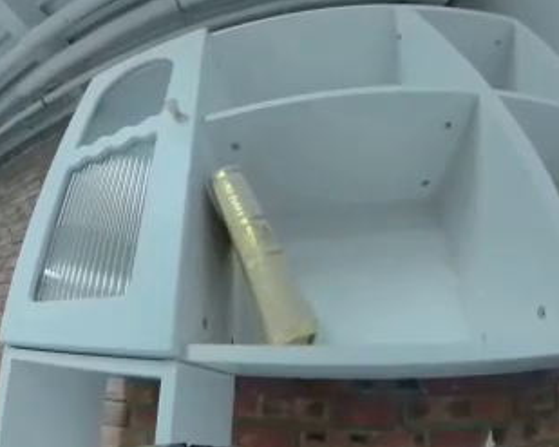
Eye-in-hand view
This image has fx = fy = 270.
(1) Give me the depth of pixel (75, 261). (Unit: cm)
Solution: That's 28.4 cm.
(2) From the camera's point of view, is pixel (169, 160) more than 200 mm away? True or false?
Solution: true
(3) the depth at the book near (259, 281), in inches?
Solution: Depth: 10.6 in.
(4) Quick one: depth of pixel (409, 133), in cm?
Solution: Pixel (409, 133) sits about 43.2 cm away.
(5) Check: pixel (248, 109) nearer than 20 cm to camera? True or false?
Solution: false
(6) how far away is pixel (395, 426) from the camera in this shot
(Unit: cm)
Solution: Looks like 41.4 cm.
